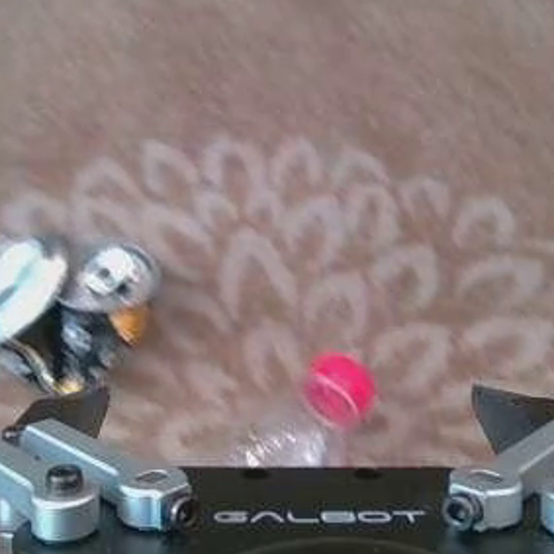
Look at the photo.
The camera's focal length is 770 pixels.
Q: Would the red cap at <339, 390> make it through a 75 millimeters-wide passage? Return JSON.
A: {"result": true}
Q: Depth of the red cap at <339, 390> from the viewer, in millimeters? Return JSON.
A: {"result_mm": 345}
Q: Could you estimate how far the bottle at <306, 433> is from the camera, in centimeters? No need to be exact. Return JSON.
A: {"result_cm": 35}
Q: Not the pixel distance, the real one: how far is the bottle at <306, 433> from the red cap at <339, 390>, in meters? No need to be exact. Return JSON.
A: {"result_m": 0.03}
